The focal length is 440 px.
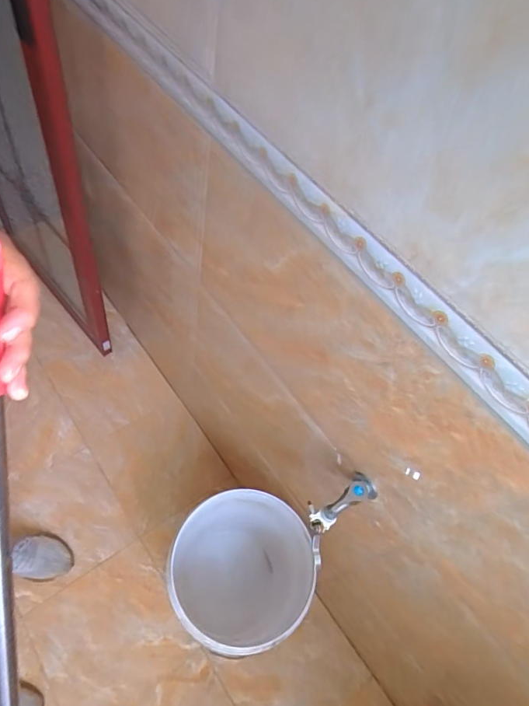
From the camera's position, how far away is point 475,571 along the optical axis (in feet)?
1.798

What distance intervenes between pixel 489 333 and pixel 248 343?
45.9 centimetres

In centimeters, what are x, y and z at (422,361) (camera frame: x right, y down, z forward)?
(17.2, 0.9, 47.2)

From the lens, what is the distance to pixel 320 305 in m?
0.581

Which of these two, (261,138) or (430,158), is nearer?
(430,158)

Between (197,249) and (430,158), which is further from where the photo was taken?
(197,249)

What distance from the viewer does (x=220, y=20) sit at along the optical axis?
0.566m

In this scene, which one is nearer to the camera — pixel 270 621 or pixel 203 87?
pixel 203 87

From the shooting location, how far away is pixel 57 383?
130.3 centimetres

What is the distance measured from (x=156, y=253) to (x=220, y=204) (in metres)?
0.360

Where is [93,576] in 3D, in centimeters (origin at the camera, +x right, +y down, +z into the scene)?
(-41.2, 53.9, 104.6)

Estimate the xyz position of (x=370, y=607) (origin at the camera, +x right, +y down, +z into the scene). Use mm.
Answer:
(216, 516, 874)

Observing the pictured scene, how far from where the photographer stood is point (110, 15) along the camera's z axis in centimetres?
70.7

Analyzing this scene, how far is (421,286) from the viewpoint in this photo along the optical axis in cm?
43.6

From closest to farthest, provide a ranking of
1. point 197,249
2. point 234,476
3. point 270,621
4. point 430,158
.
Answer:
point 430,158, point 197,249, point 270,621, point 234,476

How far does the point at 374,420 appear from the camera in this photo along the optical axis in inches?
23.19

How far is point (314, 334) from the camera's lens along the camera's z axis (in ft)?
2.044

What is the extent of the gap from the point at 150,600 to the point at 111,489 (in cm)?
29.4

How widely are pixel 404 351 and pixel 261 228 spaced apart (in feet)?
0.872

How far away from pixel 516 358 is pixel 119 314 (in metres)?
1.298

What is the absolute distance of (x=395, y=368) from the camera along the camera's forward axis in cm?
51.2

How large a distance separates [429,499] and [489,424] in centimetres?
18.2

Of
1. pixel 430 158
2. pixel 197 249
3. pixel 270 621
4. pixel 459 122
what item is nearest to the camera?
pixel 459 122
